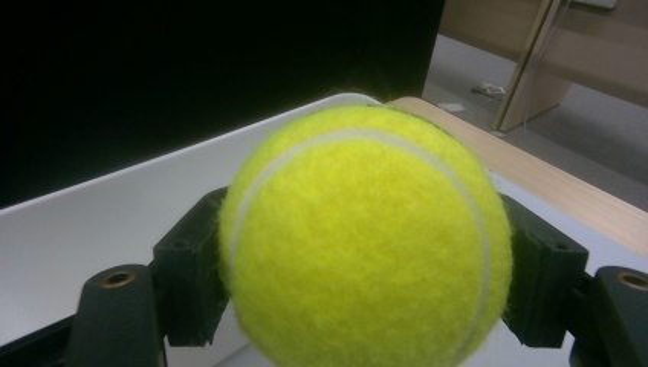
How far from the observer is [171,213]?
0.22m

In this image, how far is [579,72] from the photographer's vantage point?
1.30 meters

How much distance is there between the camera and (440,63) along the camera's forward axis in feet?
7.40

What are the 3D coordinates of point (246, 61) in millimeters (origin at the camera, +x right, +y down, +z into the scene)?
(-263, -417, 1140)

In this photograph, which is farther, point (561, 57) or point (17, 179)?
point (561, 57)

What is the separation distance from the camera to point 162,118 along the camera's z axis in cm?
110.7

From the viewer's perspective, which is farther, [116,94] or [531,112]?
[531,112]

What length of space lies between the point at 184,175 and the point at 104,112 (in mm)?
991

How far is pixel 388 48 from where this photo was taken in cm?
128.4

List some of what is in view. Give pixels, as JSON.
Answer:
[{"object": "tennis ball", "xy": [367, 245]}]

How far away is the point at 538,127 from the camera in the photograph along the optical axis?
5.490 feet

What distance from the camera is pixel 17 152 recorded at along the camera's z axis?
943mm

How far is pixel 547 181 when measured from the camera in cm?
37.6

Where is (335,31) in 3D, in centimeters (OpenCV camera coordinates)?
(4.5, -56.9, 124.3)

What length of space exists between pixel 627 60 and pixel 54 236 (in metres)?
1.65

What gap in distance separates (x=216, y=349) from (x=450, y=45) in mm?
2775

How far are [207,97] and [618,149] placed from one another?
6.007 ft

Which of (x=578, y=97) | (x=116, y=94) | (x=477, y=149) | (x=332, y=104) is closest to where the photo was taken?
(x=332, y=104)
